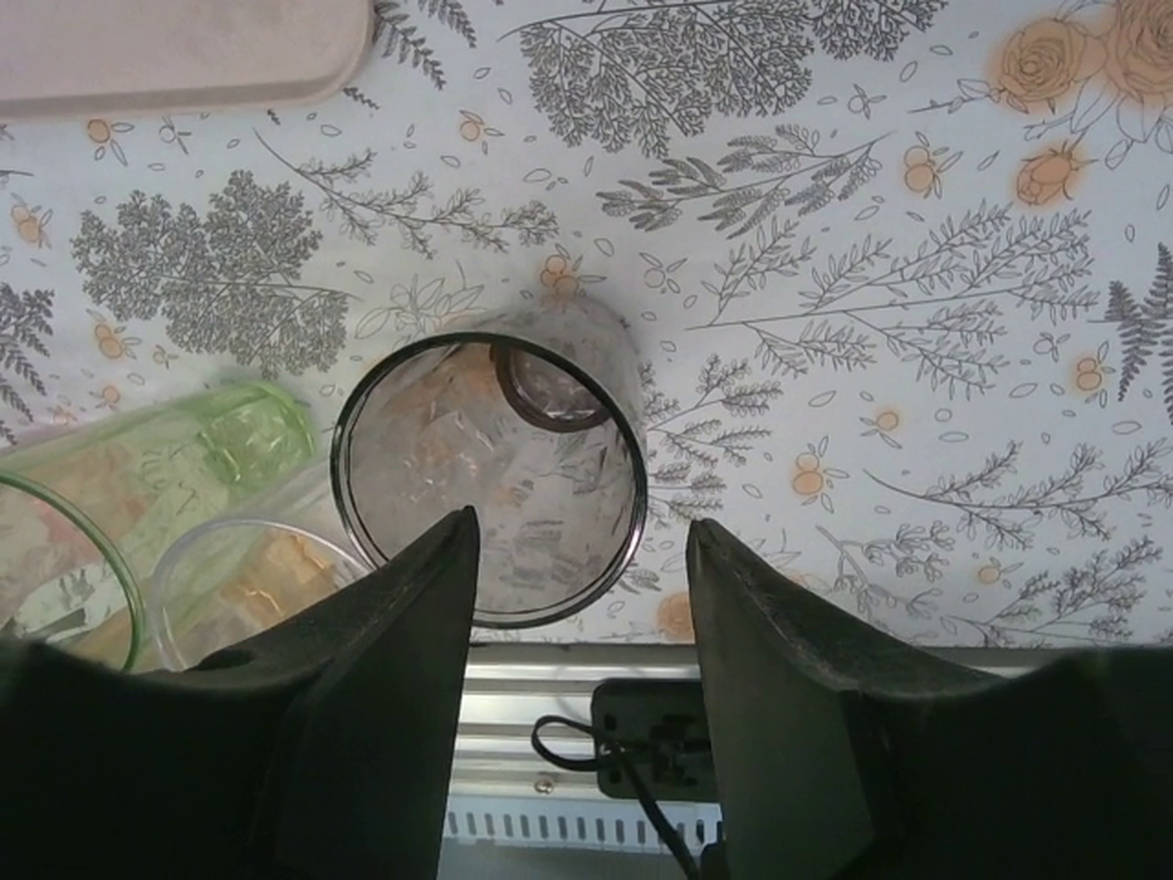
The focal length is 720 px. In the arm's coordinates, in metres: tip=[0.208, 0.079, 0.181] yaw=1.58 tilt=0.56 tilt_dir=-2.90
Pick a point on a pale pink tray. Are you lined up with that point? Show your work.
Pale pink tray: at (76, 55)
Spot straight below the gripper: (646, 354)
Error right in the picture ≈ -0.235 m
Error up in the picture ≈ 0.120 m
Picture right, in the arm's axes = (cos(yaw), sin(yaw)) = (cos(1.58), sin(1.58)) = (-0.009, 1.000)
Picture up, in the arm's axes = (-sin(yaw), cos(yaw)) = (-1.000, -0.009)
Move = error right × picture right + error up × picture up = -0.235 × (-0.009, 1.000) + 0.120 × (-1.000, -0.009) = (-0.118, -0.236) m
New position = tip + move = (0.208, 0.079) + (-0.118, -0.236) = (0.090, -0.157) m
Distance to move = √((-0.118)² + (-0.236)²) = 0.264 m
Lined up (within 0.02 m)? 0.264 ≥ 0.02, so no
